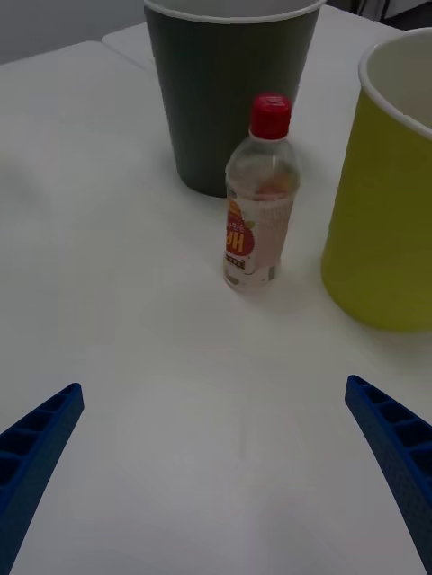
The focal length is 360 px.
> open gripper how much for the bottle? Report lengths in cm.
About 5.9 cm, judging by the image.
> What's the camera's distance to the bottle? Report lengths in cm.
Roughly 31.8 cm from the viewpoint.
